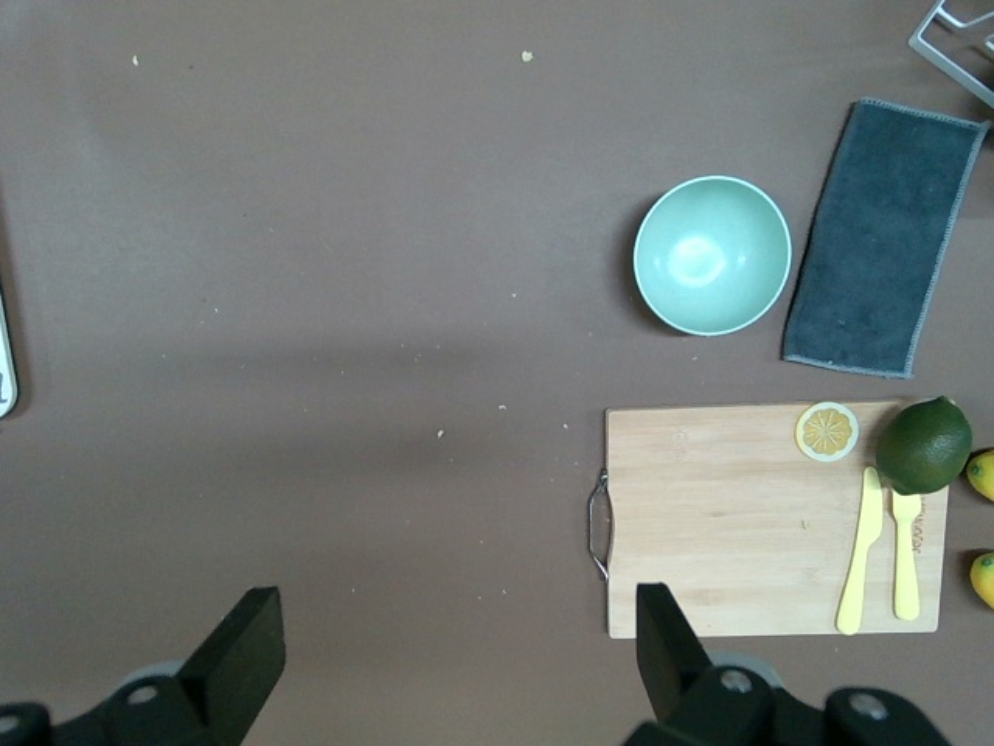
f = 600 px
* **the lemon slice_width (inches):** 2.3
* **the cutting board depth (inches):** 23.0
